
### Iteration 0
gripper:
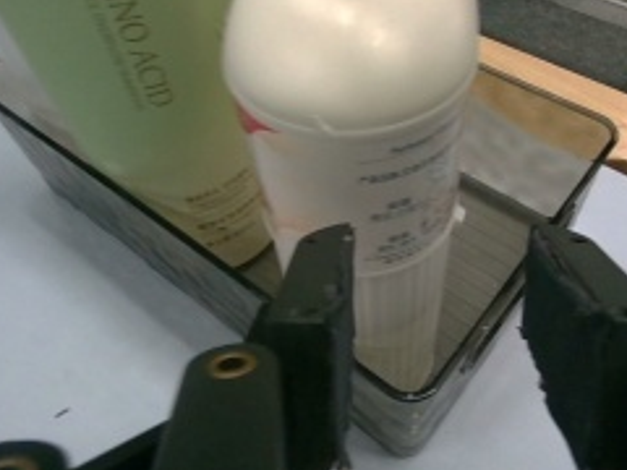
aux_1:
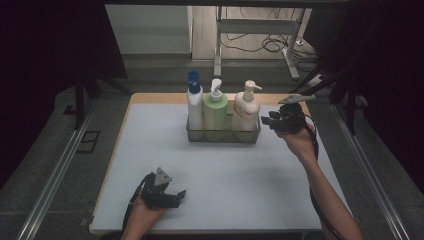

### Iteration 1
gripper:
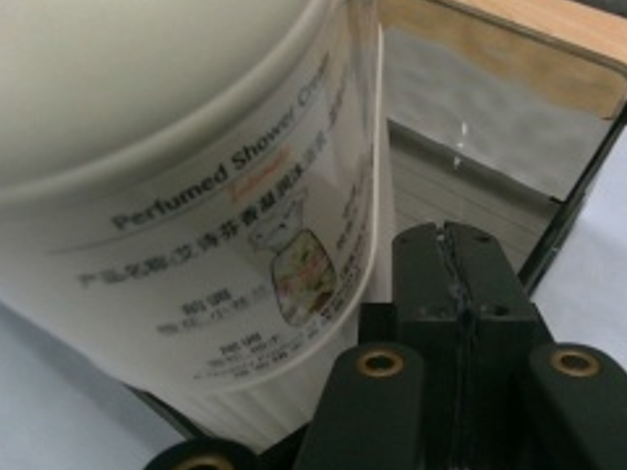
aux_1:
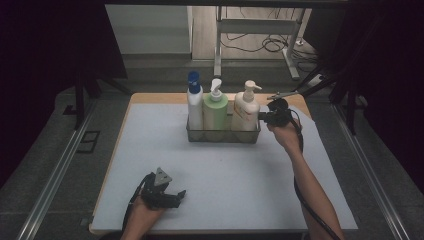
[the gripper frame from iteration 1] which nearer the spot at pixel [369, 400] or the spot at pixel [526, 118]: The spot at pixel [369, 400]
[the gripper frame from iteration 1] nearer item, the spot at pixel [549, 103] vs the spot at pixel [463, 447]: The spot at pixel [463, 447]
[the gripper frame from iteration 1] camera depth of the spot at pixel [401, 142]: 25.3cm
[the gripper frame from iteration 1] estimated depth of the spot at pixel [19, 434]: 21.8cm
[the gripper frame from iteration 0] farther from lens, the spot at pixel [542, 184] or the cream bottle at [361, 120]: The spot at pixel [542, 184]
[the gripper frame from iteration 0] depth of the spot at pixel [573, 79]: 38.3cm
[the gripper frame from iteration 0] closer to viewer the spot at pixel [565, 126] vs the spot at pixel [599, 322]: The spot at pixel [599, 322]
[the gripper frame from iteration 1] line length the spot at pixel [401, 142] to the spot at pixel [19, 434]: 18.6cm
